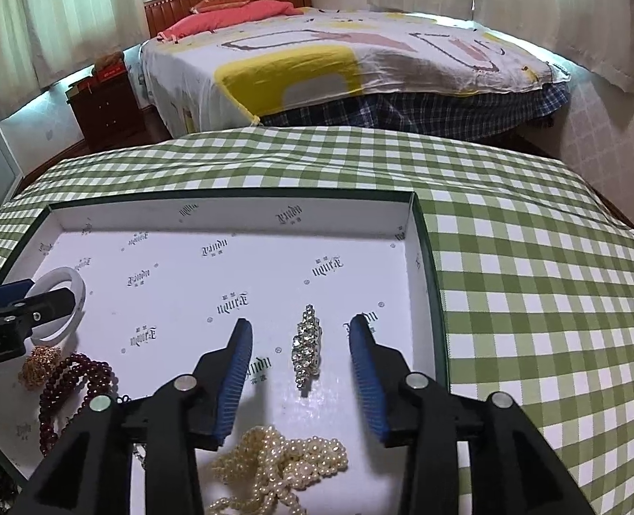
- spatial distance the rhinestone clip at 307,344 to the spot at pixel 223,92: 32.6cm
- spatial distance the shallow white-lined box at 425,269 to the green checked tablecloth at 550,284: 11.3cm
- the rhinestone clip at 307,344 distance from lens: 14.1cm
